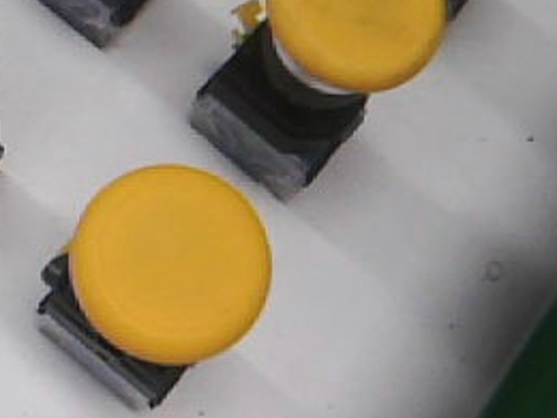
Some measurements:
Give the depth of the yellow button located at [170, 264] relative to the camera. About 19.5 cm
What does the yellow button located at [170, 264] measure across? About 3.7 cm
